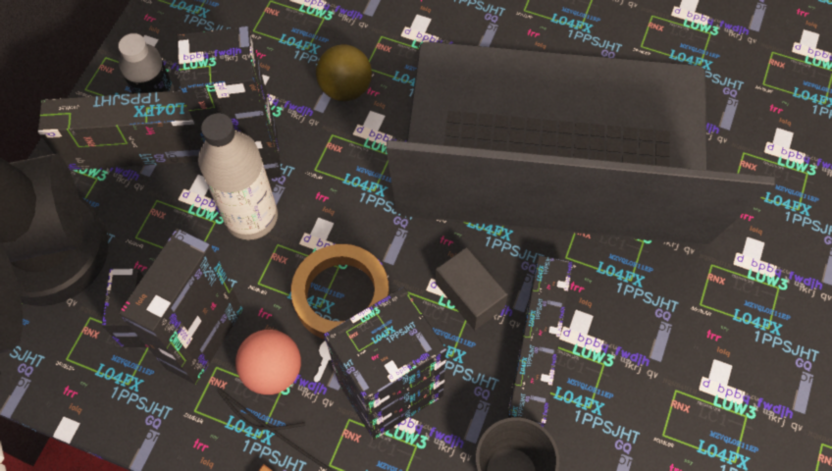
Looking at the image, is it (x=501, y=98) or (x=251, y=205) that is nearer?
(x=251, y=205)

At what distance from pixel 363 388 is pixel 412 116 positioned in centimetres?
40.5

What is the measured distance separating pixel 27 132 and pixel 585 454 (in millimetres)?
930

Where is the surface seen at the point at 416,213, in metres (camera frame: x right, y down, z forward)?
(0.001, -0.025, 1.064)

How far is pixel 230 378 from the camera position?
39.50 inches

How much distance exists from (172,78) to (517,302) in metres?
0.509

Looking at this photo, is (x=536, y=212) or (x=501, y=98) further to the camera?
(x=501, y=98)

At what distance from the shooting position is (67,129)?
1029mm

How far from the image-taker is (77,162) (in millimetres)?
1094

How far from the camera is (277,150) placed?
43.01 inches

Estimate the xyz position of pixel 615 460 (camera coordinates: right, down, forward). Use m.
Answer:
(0.204, 0.231, 0.964)

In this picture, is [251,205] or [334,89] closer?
[251,205]

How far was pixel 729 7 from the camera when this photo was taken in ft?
3.949

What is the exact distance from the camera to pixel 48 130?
1.029 meters

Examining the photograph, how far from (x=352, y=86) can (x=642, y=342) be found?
439 mm

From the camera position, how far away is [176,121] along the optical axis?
1.032m

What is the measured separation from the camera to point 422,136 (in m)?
1.113
